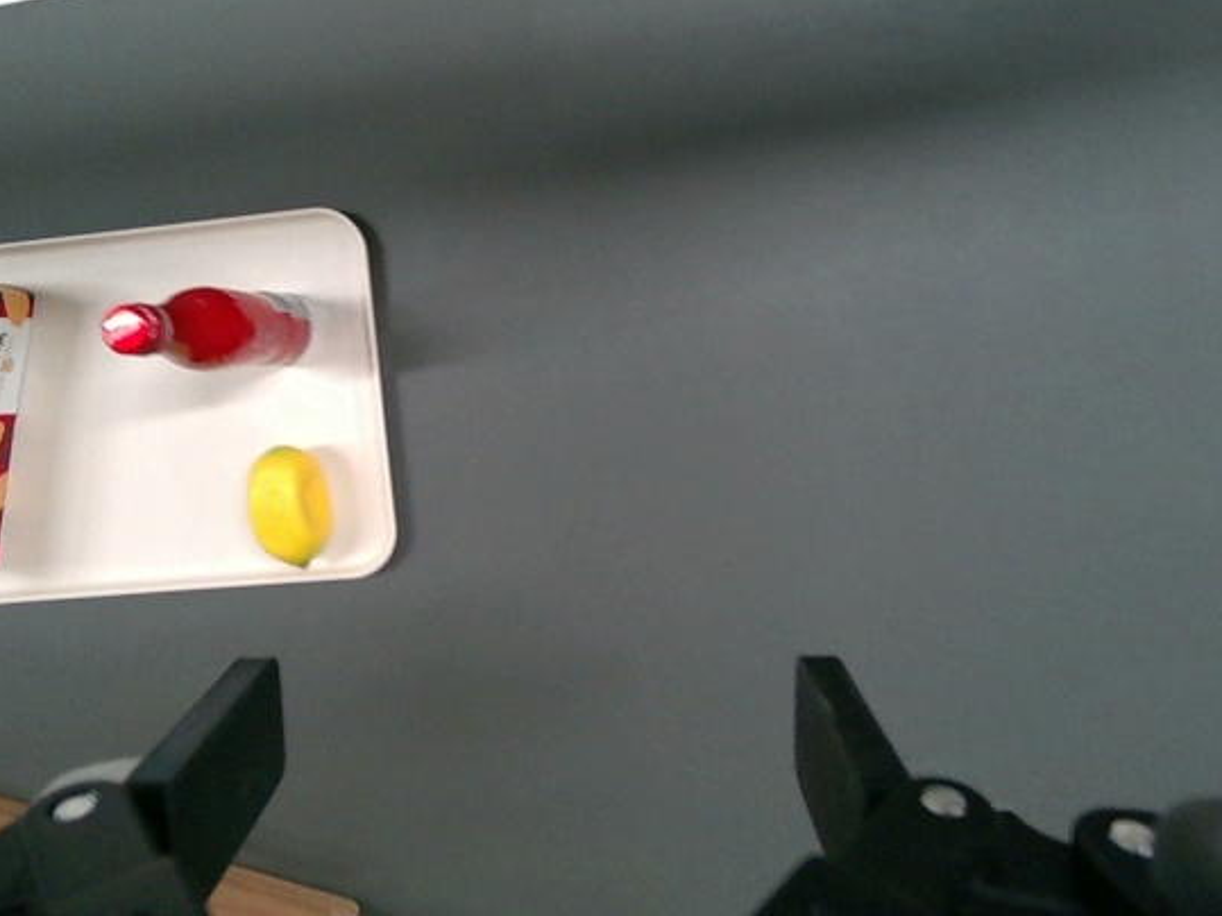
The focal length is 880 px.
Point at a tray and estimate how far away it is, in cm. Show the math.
Location: (121, 475)
Endpoints: (123, 232), (164, 590)
Size in pixels = √((164 - 123)² + (590 - 232)²) = 360 px
Physical size ≈ 27.0 cm
Depth = focal length × physical size / size in pixels = 880 × 27.0 / 360 = 66.0 cm
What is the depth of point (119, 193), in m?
0.65
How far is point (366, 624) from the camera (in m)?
0.64
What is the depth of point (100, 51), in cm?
64.2
